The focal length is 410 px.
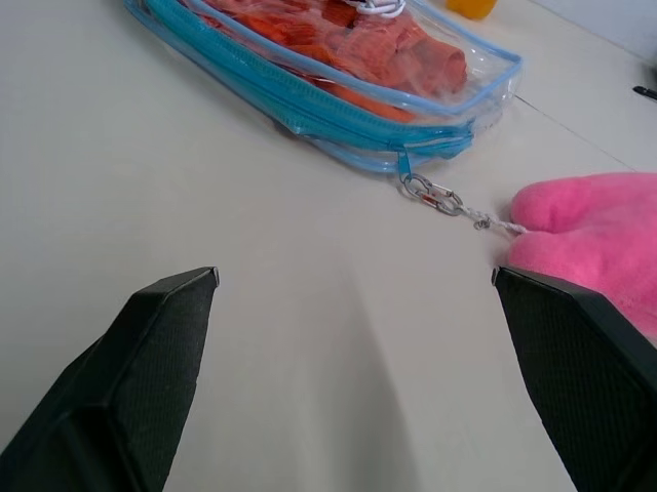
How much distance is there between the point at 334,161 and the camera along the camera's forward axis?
21.8 cm

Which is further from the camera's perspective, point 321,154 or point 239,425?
point 321,154

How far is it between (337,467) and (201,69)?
0.744ft

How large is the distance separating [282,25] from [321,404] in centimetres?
21.0

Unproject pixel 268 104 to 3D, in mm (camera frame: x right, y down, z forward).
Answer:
(-29, -72, 208)

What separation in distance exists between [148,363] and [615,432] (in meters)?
0.07

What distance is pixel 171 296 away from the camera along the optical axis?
0.07 metres

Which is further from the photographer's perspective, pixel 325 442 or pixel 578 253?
pixel 578 253

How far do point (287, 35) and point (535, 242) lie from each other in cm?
17.5

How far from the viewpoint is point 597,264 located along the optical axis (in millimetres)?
182

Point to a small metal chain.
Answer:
(435, 196)

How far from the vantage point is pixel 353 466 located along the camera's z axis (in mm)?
117

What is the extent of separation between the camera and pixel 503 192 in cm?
24.6

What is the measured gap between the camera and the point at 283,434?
0.385 feet

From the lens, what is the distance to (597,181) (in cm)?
21.3

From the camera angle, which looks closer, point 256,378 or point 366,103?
point 256,378

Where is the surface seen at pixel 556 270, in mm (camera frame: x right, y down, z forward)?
(107, 12, 185)

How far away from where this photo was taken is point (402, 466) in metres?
0.12
